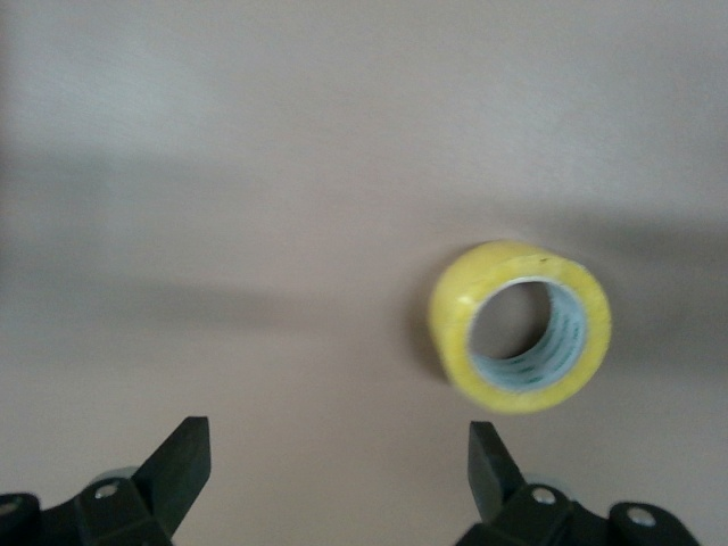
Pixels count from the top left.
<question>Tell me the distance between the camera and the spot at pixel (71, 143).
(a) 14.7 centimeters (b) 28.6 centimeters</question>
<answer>(b) 28.6 centimeters</answer>
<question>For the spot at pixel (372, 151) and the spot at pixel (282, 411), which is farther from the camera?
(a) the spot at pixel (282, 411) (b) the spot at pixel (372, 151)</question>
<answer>(a) the spot at pixel (282, 411)</answer>
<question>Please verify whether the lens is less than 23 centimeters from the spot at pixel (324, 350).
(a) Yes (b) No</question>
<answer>(b) No</answer>
